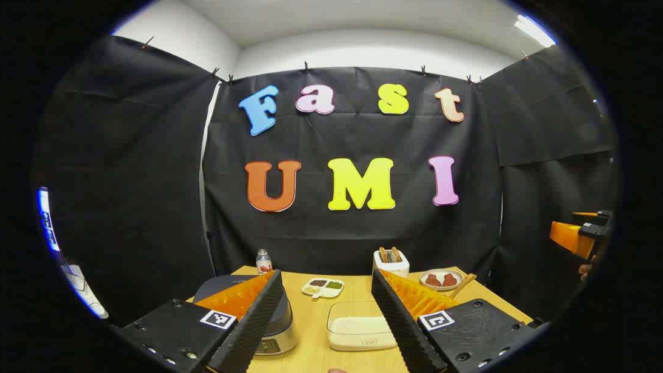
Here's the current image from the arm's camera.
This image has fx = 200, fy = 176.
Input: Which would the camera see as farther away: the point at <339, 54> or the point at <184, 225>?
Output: point at <339, 54>
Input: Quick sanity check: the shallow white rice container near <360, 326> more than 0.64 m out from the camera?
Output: No
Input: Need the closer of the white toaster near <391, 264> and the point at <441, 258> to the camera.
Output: white toaster near <391, 264>
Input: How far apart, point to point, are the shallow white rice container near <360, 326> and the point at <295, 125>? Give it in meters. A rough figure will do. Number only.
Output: 1.01
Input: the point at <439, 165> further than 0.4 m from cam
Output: Yes
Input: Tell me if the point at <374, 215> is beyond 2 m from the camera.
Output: No
